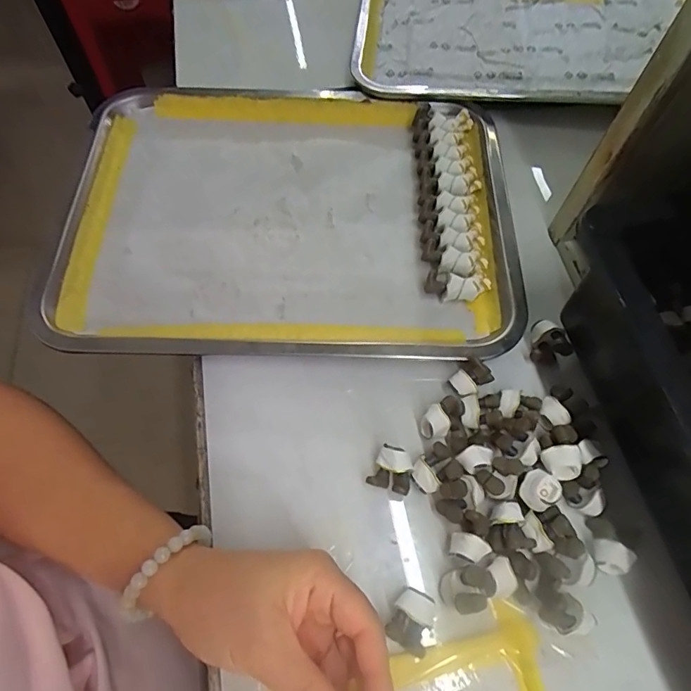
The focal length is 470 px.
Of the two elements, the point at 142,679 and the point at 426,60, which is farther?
the point at 426,60

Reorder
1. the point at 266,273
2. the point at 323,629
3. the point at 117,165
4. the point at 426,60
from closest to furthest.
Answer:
1. the point at 323,629
2. the point at 266,273
3. the point at 117,165
4. the point at 426,60

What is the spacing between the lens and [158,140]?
424mm

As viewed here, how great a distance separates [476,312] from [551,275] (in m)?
0.066

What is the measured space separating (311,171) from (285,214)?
0.051 meters

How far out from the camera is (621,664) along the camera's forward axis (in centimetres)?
25.8

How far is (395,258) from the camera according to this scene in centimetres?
36.6

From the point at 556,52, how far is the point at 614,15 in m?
0.096

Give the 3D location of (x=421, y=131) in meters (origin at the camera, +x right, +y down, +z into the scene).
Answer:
(0.065, -0.181, 0.399)

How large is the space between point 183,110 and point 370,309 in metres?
0.257

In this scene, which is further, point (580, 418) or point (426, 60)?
point (426, 60)

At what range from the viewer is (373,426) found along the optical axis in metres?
0.304

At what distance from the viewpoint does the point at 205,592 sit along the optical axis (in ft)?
0.745

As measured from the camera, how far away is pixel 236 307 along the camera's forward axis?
0.348m

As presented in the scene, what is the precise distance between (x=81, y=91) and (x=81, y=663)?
921 millimetres

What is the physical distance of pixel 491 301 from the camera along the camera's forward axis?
35.2 cm

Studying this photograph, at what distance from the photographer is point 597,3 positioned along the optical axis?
494mm

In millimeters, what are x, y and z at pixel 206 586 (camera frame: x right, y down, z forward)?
(-68, 117, 229)

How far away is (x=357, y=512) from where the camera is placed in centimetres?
29.0

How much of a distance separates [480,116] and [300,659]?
0.426 m

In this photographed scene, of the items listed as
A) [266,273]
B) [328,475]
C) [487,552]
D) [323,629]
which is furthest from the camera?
[266,273]

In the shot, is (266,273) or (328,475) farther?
(266,273)

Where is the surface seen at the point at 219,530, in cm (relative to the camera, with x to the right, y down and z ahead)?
(-7.7, 11.3, 28.7)
